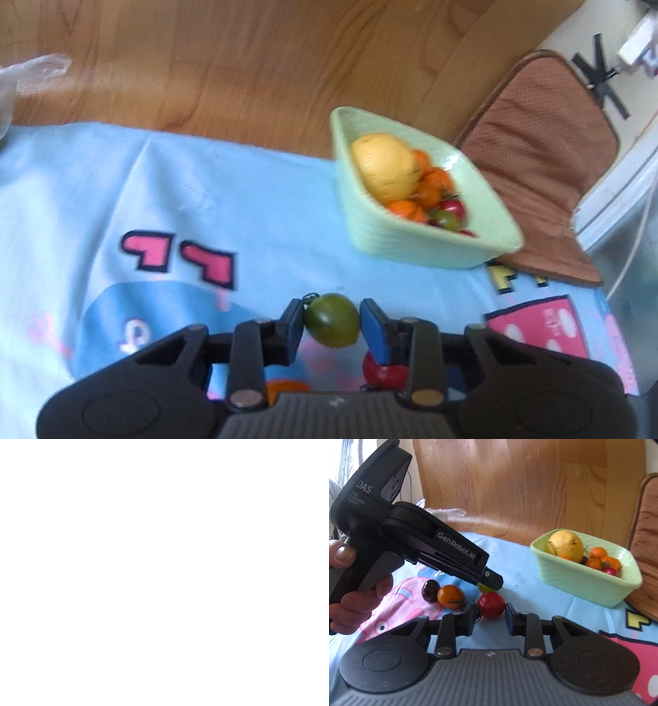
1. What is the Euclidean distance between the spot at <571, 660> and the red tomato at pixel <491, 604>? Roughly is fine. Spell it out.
ten centimetres
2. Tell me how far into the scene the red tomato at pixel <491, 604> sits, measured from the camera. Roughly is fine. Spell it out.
fourteen centimetres
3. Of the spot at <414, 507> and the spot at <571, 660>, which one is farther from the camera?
the spot at <414, 507>
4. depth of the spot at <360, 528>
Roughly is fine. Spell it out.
seven centimetres
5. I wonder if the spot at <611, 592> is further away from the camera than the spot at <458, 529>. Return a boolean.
false
